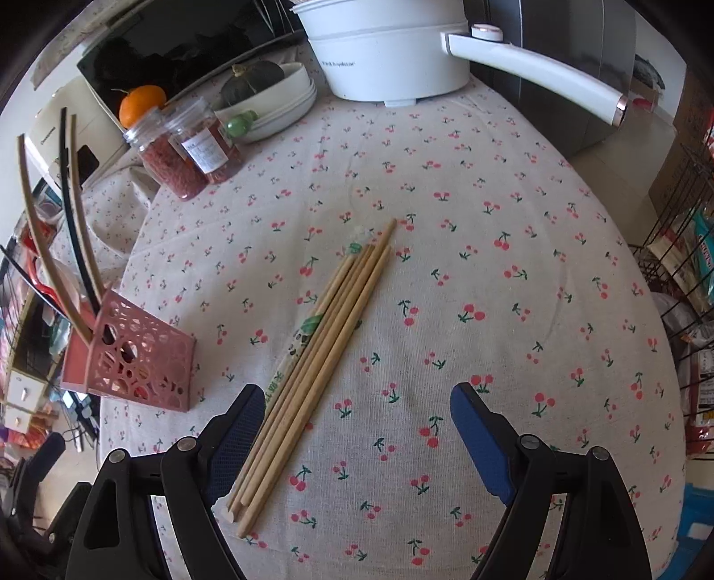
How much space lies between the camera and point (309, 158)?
0.272m

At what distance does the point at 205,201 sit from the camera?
29.2 cm

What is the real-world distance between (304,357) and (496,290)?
5.32 inches

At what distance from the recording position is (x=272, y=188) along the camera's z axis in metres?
0.265

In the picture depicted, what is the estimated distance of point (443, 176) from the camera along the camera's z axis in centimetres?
21.8

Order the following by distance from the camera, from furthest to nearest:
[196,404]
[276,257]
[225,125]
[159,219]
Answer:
[159,219] > [225,125] > [276,257] > [196,404]

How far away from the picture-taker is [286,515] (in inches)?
5.48

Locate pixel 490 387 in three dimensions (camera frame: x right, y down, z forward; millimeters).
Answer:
(77, 43, 144)

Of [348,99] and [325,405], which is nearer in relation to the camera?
[325,405]

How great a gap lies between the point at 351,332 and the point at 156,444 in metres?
0.210

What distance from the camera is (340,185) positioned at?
24.1 cm

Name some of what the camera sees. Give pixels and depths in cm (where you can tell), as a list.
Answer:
- white electric pot [383, 57]
- loose chopsticks [321, 352]: 17.4 cm
- wire rack [687, 276]
- green squash [257, 76]
- basket [143, 370]: 14.9 cm
- long handle [536, 75]

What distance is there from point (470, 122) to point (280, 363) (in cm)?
32.2

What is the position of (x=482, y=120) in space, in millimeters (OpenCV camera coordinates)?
(146, -229, 242)

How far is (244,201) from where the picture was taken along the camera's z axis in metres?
0.269

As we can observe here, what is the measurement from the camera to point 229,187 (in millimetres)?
289

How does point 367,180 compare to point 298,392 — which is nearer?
point 298,392

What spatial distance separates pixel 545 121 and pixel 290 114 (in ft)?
1.647
